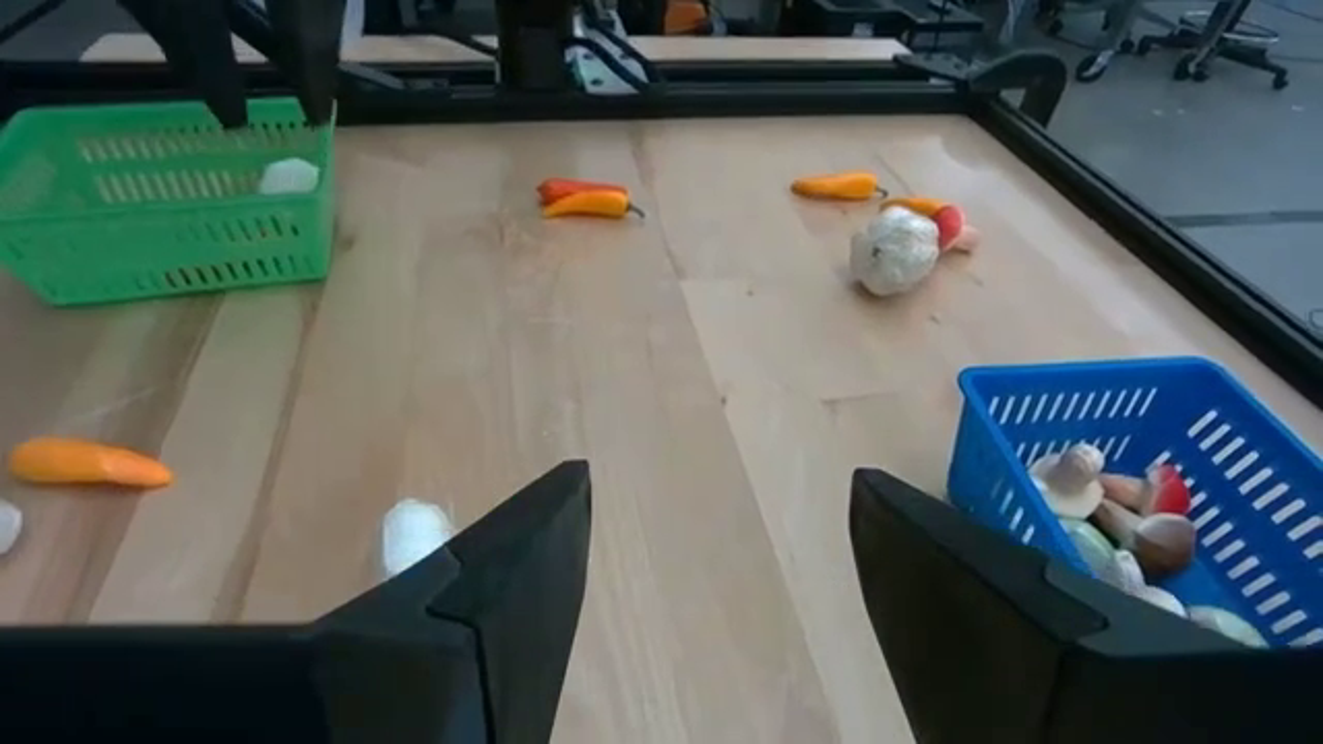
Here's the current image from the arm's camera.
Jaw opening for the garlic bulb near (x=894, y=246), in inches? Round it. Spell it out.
Two inches.
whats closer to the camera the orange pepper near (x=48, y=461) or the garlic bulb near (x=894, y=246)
The orange pepper.
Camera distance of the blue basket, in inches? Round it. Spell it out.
Eleven inches.
